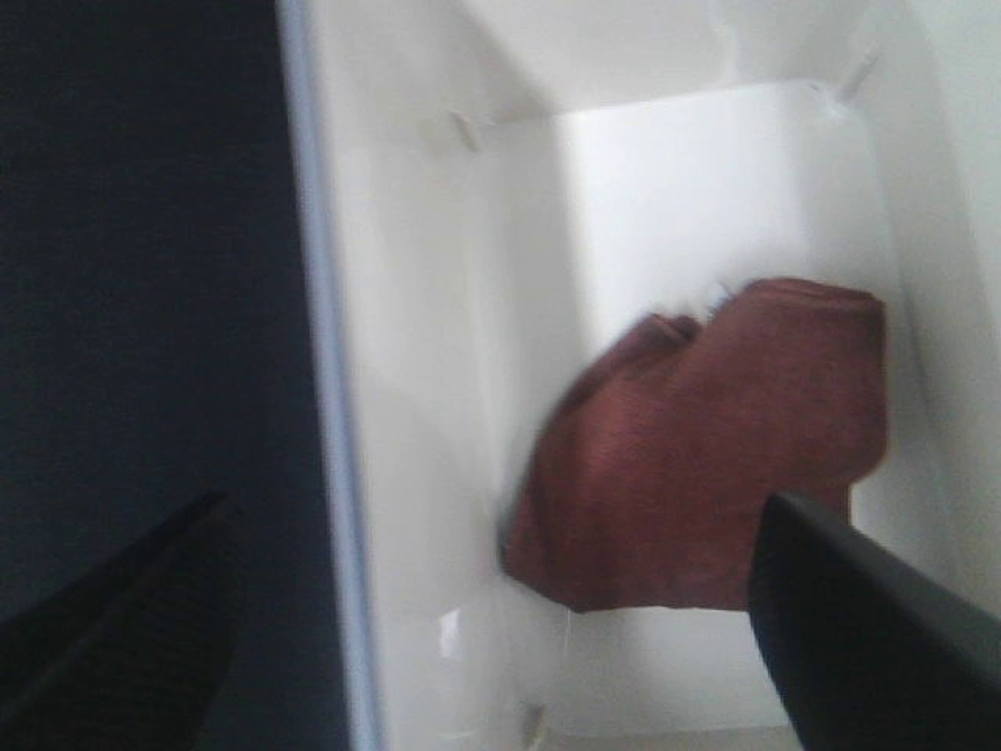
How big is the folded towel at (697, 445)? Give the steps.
True span: about 16.5 cm
Edge pixels: (537, 445), (886, 445)
Span in the image = 886 - 537 = 349 px
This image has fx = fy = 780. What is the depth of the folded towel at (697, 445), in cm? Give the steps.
Distance from the camera = focal length * true span / span in the image = 780 * 16.5 / 349 = 36.9 cm
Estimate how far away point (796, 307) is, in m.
0.39
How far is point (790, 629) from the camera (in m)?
0.11
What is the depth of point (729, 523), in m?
0.38
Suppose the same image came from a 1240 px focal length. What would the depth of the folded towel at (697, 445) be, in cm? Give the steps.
Distance from the camera = focal length * true span / span in the image = 1240 * 16.5 / 349 = 58.6 cm
